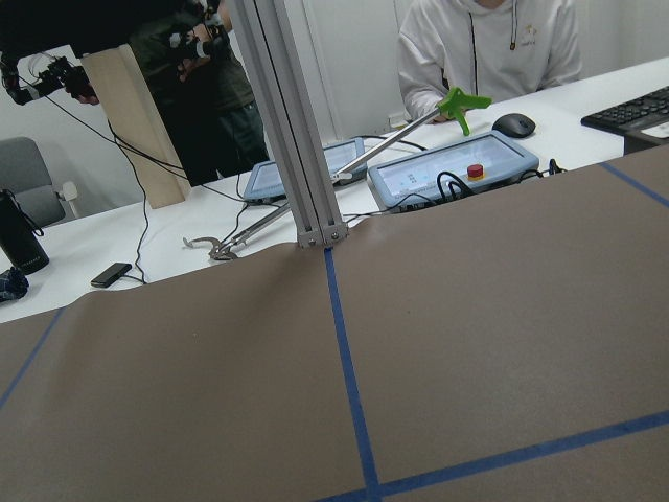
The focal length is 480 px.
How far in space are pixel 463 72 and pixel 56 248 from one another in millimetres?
1195

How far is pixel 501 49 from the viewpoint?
53.40 inches

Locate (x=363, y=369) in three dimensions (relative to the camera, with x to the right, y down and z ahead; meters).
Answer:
(0.027, 0.113, 0.453)

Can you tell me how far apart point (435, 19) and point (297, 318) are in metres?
1.104

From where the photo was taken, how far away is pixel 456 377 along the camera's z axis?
41.8 cm

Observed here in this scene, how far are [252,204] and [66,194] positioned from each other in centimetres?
146.7

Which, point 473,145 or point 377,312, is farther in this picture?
point 473,145

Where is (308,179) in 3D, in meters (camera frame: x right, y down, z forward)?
(-0.033, -0.090, 0.617)

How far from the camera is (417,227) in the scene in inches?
25.60

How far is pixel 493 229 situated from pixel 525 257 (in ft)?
0.245

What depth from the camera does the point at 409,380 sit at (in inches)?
16.85

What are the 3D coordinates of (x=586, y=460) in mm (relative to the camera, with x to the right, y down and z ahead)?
(172, 144, 328)

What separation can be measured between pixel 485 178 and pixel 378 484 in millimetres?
660

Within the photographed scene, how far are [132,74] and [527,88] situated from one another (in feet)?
3.540

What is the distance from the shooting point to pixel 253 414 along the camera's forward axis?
43.9cm

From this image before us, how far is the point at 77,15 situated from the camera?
104.6 cm

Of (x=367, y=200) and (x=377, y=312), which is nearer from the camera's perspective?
(x=377, y=312)

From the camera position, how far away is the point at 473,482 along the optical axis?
33.5cm

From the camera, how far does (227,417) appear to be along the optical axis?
0.445 metres

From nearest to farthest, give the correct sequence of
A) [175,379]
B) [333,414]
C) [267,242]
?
[333,414] < [175,379] < [267,242]

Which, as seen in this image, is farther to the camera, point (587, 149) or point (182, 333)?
point (587, 149)

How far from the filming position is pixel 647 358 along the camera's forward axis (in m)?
0.385

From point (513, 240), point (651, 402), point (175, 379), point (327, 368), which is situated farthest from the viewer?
point (513, 240)
